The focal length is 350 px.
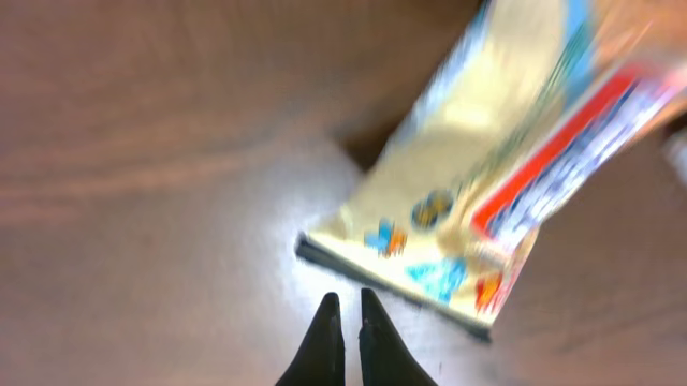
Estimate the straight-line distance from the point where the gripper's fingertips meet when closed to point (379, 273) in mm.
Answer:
132

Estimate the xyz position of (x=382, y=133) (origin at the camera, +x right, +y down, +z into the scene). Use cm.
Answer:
(2.4, -3.3, 19.8)

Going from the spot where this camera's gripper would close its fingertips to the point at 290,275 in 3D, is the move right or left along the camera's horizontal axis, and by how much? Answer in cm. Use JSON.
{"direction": "left", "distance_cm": 3.5}

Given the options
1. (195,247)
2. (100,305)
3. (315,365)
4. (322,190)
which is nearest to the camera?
(315,365)

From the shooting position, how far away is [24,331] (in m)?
0.294

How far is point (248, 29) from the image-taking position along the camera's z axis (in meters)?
0.185

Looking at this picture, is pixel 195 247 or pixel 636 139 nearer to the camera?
pixel 636 139

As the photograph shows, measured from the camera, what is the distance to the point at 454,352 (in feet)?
0.825

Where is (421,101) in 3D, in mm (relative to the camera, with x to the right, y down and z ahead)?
(44, -49, 189)

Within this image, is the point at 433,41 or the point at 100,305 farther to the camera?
the point at 100,305

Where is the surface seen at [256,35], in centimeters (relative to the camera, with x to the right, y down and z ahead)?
(-4.5, -8.3, 18.6)

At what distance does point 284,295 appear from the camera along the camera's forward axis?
24.9 centimetres

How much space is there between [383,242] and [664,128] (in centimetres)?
16.1

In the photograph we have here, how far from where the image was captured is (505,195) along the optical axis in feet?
0.641

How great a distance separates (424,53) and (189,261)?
20.5cm

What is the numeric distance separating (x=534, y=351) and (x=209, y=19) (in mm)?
297

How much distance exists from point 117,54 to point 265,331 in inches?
8.25

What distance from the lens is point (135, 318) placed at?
0.274 meters

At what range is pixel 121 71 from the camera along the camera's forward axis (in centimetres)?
20.1

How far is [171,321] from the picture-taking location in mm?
271

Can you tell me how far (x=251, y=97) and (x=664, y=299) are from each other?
0.284 metres

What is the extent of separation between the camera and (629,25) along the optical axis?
0.531ft

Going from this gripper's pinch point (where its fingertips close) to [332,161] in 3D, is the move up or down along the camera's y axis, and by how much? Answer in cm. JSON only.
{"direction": "up", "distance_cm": 5.3}

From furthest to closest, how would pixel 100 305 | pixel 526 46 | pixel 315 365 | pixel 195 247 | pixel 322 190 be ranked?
1. pixel 100 305
2. pixel 195 247
3. pixel 322 190
4. pixel 526 46
5. pixel 315 365

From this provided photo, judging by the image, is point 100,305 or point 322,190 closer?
point 322,190

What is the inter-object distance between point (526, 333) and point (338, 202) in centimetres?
16.1

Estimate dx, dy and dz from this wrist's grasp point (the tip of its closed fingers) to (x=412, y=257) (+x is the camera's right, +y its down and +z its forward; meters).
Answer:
(0.045, 0.006, 0.120)
